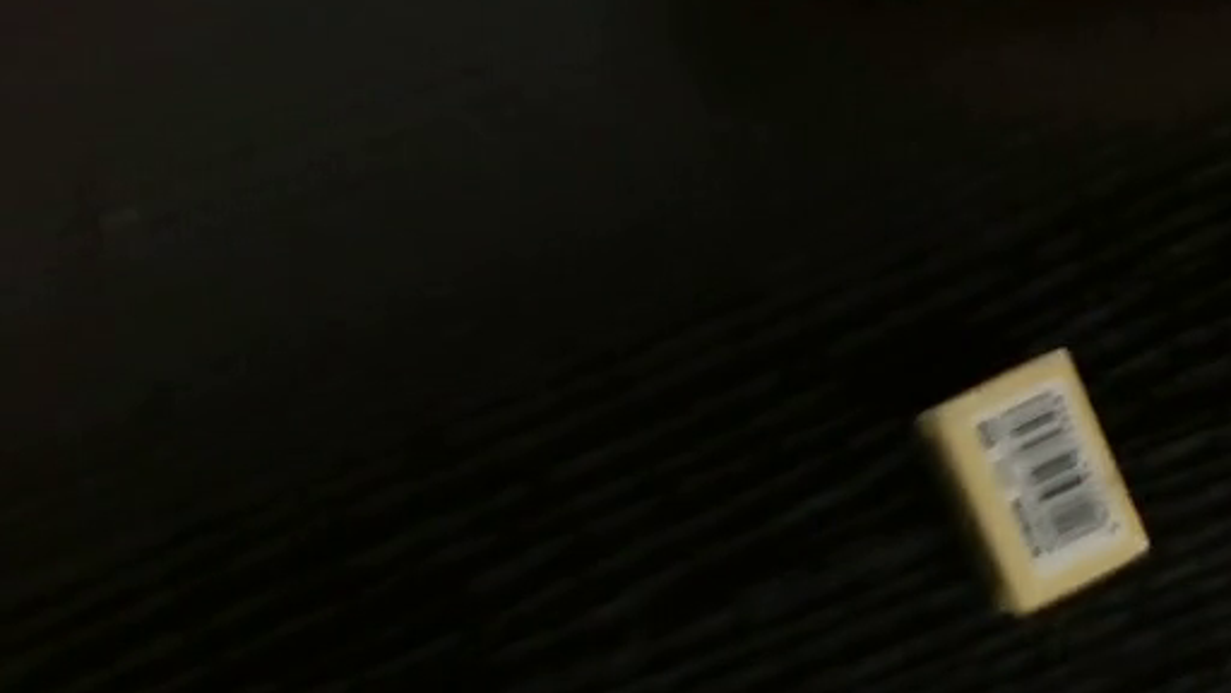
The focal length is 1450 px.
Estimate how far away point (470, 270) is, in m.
0.197
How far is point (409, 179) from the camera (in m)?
0.196
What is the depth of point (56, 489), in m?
0.189
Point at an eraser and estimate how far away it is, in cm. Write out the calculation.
Position in the image: (1035, 480)
Edges: (991, 380), (1080, 588)
Size in the image = √((1080 - 991)² + (588 - 380)²) = 226 px
True size ≈ 3.2 cm
Depth = focal length · true size / size in the image = 1450 · 3.2 / 226 = 20.5 cm
